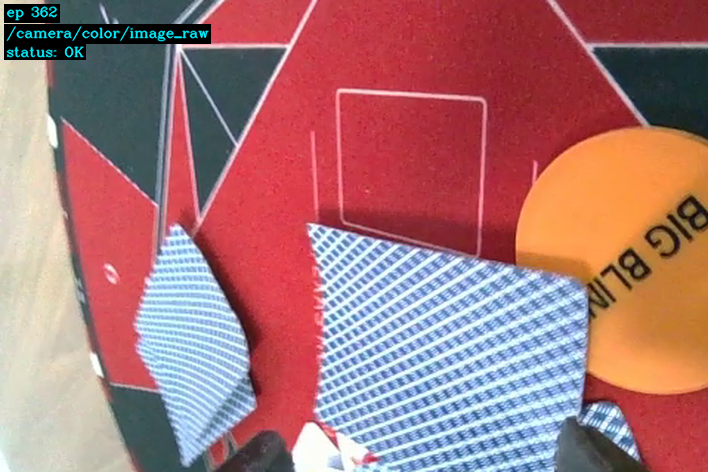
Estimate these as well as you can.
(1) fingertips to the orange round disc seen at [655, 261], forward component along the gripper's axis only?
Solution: Around 1.9 centimetres.
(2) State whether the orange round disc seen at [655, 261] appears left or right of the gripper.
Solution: Right.
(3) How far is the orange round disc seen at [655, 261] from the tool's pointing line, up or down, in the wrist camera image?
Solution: 2.8 centimetres up.
